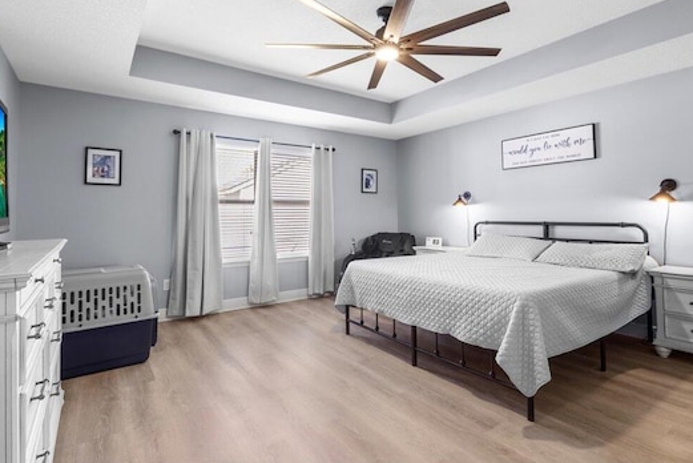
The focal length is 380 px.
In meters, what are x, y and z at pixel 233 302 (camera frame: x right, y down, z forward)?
(-1.38, 0.87, 4.76)

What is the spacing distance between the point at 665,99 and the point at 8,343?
179 inches

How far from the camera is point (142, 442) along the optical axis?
2.08 metres

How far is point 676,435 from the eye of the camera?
1.93m

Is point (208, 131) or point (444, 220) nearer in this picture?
point (208, 131)

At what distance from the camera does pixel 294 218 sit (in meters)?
5.25

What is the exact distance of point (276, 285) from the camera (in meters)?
4.95

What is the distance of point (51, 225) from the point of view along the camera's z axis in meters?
3.75

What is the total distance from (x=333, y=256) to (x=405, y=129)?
2.09m

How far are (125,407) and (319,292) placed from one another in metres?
3.06

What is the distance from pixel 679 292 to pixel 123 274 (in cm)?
442

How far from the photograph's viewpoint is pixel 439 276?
2.85 m

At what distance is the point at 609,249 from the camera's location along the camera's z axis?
3.13 m

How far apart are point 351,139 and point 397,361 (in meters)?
3.61

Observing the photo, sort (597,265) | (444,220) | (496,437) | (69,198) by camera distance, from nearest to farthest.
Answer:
(496,437)
(597,265)
(69,198)
(444,220)

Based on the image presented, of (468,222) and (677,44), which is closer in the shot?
(677,44)

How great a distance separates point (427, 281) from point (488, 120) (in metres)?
2.92

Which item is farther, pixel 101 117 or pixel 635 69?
pixel 101 117

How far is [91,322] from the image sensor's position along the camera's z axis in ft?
9.74

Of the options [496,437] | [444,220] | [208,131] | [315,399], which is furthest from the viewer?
[444,220]

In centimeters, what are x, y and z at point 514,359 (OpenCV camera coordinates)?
(94, 72, 208)

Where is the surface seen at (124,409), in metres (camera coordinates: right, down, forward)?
(-1.36, 1.09, 2.43)

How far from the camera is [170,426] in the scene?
87.6 inches
